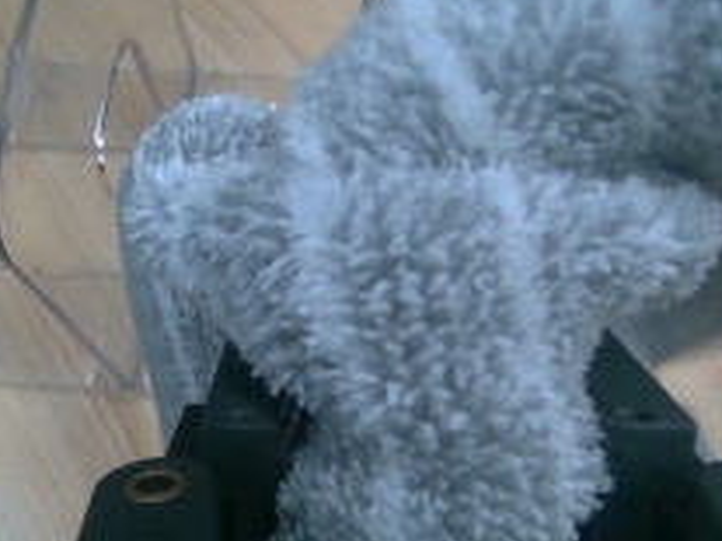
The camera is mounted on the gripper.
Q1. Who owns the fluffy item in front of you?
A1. I can't tell from the photo.

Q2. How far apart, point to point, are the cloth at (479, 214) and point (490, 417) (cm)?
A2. approx 2.1cm

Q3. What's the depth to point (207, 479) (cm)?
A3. 7.3cm.

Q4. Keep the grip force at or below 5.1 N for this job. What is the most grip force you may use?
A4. 5.1 N.

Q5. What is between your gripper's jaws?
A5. A fluffy grey cloth.

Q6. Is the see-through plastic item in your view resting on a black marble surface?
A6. No, the surface is light wood.

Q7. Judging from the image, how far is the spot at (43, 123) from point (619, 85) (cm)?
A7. It comes to 28.7cm.

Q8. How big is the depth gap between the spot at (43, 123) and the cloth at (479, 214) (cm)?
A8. by 23.7cm

